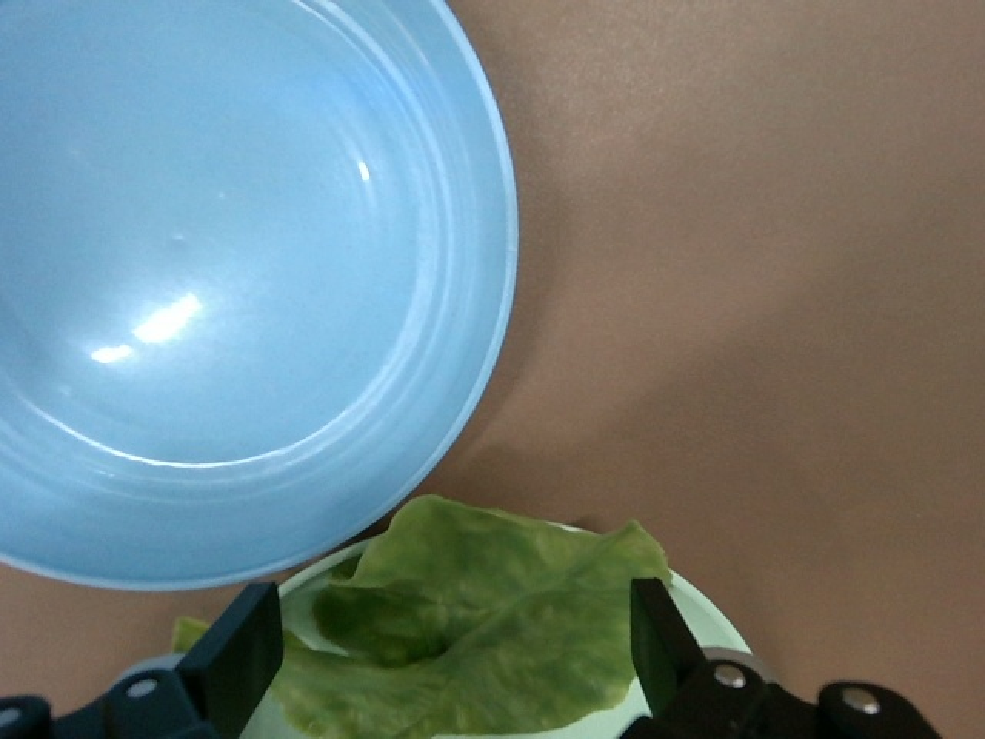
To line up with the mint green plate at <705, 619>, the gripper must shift right.
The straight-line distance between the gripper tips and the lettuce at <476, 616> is 0.9 in.
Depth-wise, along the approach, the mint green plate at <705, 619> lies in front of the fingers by 0.6 in.
